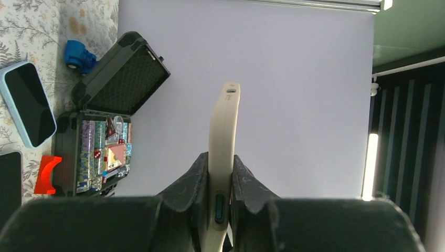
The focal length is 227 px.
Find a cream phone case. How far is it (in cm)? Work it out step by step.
Position in the image: (225, 132)
Edges: (207, 166), (232, 169)
Size in the image = sqrt((232 - 207)**2 + (169 - 166)**2) = 25 px
True size ~ 1.2 cm
Distance from the camera = focal length * true size / size in the image = 227 * 1.2 / 25 = 10.9 cm
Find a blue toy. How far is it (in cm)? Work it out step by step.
Position in the image: (79, 55)
Edges: (69, 67), (85, 48)
Size in the image = sqrt((85 - 69)**2 + (67 - 48)**2) = 25 px
True size ~ 5.7 cm
Distance from the camera = focal length * true size / size in the image = 227 * 5.7 / 25 = 51.8 cm
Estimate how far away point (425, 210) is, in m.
1.812
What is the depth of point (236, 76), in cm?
83.5
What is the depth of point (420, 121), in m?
1.972
